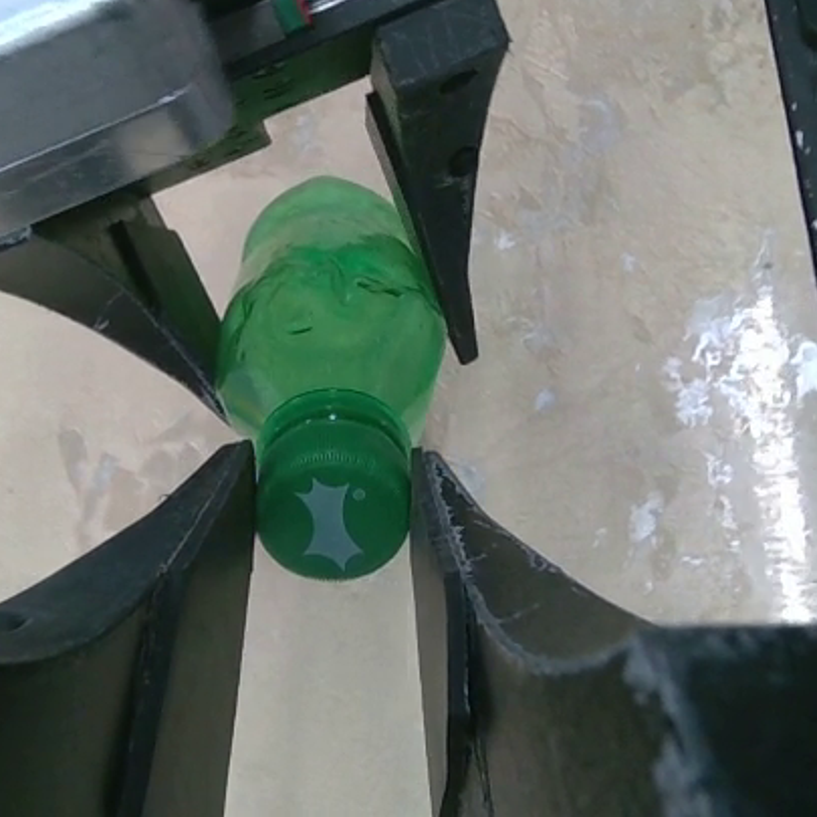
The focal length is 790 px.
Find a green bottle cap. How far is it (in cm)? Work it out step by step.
Position in the image: (335, 448)
Edges: (332, 392), (332, 577)
Size in the image = 577 − 392 = 185 px
Actual size ≈ 3.6 cm
Distance from the camera = focal length × actual size ÷ size in the image = 790 × 3.6 ÷ 185 = 15.4 cm
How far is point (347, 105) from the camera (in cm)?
40.7
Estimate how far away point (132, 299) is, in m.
0.177
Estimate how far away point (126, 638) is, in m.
0.072
